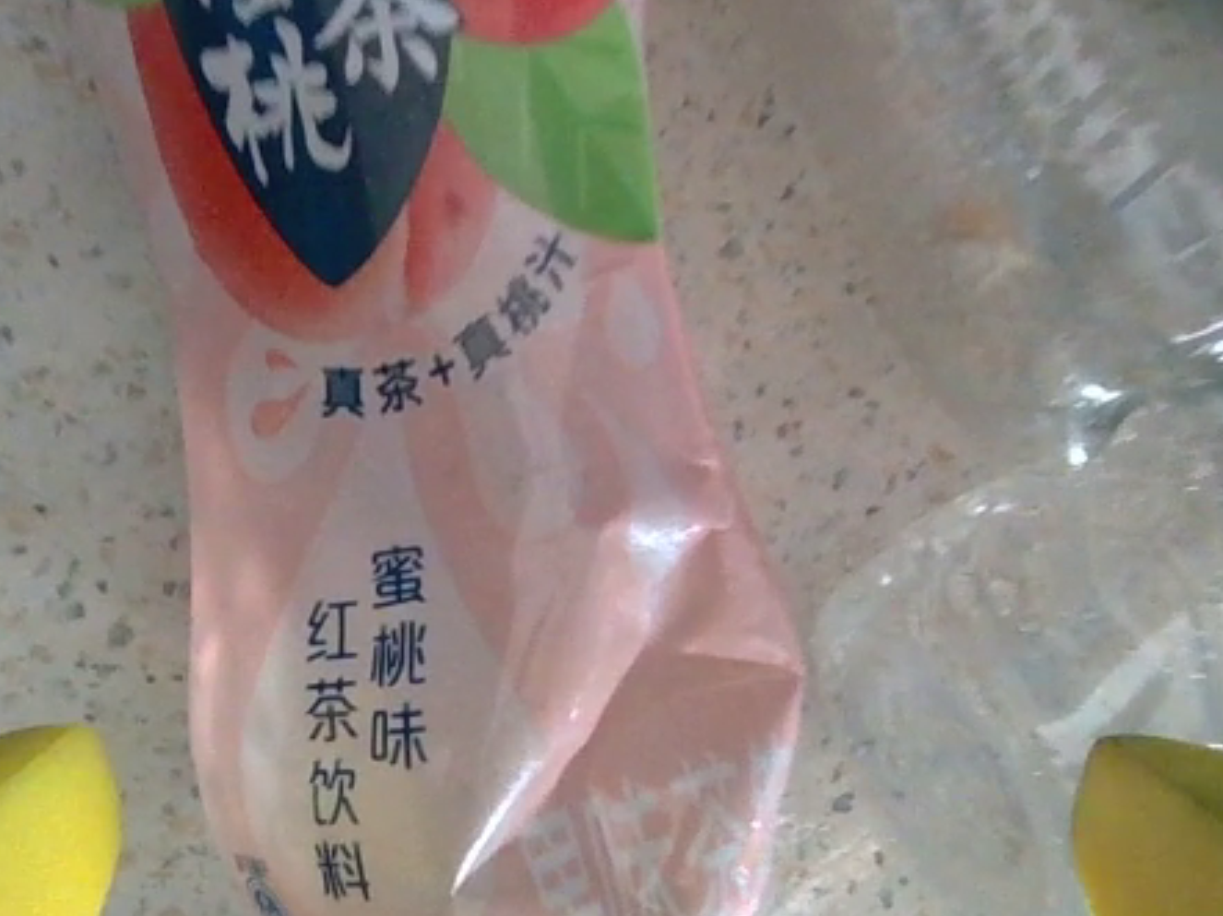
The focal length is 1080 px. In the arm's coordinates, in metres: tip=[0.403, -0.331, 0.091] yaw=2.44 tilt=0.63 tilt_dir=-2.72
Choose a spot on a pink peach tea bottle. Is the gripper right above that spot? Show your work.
Pink peach tea bottle: at (438, 507)
Spot straight below the gripper: (555, 758)
Offset right in the picture ≈ -0.011 m
Offset up in the picture ≈ 0.024 m
Picture right, in the arm's axes = (cos(yaw), sin(yaw)) = (cos(2.44), sin(2.44)) = (-0.764, 0.645)
Picture up, in the arm's axes = (-sin(yaw), cos(yaw)) = (-0.645, -0.764)
Move = offset right × picture right + offset up × picture up = -0.011 × (-0.764, 0.645) + 0.024 × (-0.645, -0.764) = (-0.007, -0.025) m
Goal = tip + move = (0.403, -0.331) + (-0.007, -0.025) = (0.396, -0.356) m
Distance to move = √((-0.007)² + (-0.025)²) = 0.026 m
Lined up (within 0.02 m)? 0.026 ≥ 0.02, so no
